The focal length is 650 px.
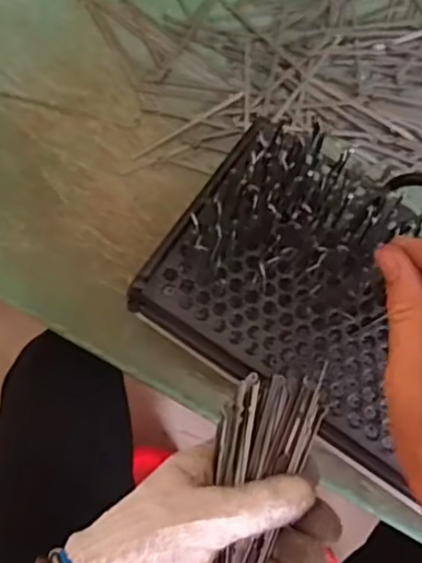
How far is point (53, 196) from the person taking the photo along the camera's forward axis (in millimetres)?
482

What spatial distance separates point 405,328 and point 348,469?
20.2 centimetres

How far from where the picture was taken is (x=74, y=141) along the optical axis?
495mm

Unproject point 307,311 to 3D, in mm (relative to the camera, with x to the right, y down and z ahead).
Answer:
(56, 18, 384)

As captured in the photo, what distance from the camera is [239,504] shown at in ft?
1.047

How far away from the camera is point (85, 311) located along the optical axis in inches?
18.14

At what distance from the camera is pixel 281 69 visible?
524mm

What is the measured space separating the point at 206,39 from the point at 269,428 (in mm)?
328

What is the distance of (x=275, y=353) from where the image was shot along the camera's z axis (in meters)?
0.378

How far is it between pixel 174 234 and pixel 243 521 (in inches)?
6.61

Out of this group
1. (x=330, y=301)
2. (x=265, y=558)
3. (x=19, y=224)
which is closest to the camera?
(x=265, y=558)

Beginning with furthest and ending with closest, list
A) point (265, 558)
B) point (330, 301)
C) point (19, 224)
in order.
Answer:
point (19, 224)
point (330, 301)
point (265, 558)

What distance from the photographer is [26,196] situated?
48.0 centimetres

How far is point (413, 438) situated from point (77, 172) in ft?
1.049

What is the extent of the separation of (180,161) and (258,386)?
207 mm

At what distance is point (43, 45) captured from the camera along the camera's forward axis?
512 millimetres

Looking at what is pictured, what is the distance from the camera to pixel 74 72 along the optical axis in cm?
51.0

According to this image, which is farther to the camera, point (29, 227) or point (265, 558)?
point (29, 227)

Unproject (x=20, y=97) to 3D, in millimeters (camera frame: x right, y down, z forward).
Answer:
(-148, -142, 501)

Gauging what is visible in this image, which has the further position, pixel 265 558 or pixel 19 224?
pixel 19 224

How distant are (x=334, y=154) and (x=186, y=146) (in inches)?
4.58

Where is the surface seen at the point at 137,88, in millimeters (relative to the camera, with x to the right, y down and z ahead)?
(-58, -149, 512)

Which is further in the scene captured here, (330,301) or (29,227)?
(29,227)
